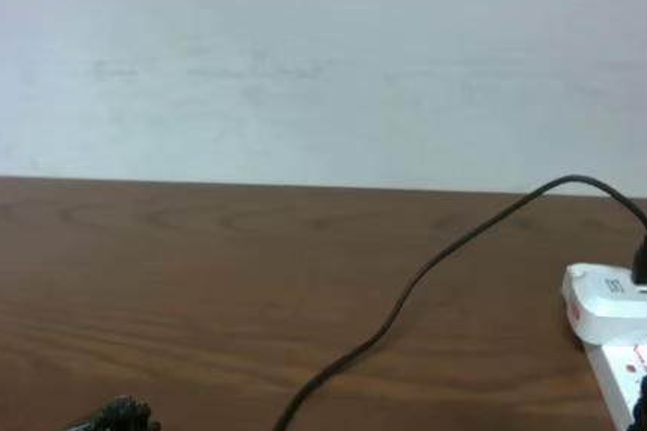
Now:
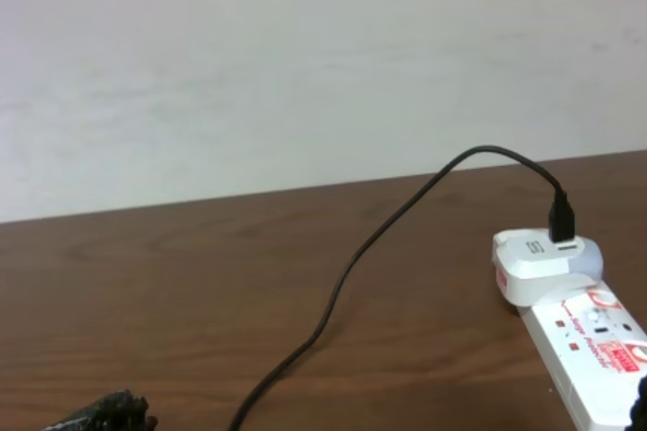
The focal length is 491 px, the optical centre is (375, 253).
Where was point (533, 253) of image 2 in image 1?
[612, 292]
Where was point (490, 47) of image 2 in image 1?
[589, 74]
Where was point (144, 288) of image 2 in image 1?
[213, 262]
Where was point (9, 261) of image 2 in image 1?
[93, 216]
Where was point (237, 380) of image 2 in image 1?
[295, 367]
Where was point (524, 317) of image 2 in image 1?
[590, 354]
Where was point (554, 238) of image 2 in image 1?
[636, 280]
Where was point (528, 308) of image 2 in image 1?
[597, 346]
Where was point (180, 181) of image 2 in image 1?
[258, 164]
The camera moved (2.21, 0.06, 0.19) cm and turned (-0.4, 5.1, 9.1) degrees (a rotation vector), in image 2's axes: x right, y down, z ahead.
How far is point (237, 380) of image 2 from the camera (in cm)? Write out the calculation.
Match in image 1: (295, 367)
Lens distortion: small
Corrected for the turn = (295, 367) rotated by (0.4, -5.1, -9.1) degrees = (269, 380)
Shift in x = 269 − 237 = 32 px
Pixels from centre = 269 − 375 = -106 px
Depth = (focal length × move right − pixels from centre × move ahead) ÷ shift = (491 × 2.21 − (-106) × 0.19) ÷ 32 = (1085.11 − (-20.14)) ÷ 32 = 1105.25 ÷ 32 = 34.5 cm
